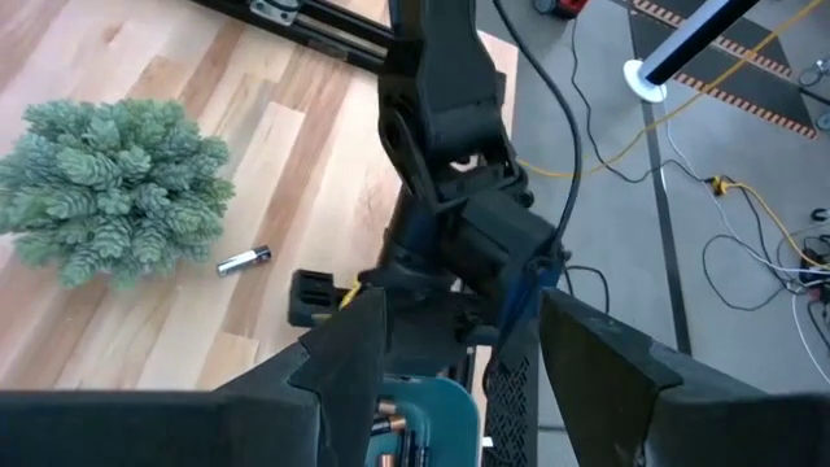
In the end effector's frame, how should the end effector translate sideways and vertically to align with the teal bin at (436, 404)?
right by 0.4 cm, down by 21.4 cm

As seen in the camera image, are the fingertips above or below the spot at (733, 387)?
above

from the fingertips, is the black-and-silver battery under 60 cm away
yes

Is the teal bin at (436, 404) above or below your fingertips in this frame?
below

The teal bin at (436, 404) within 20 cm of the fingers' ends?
no

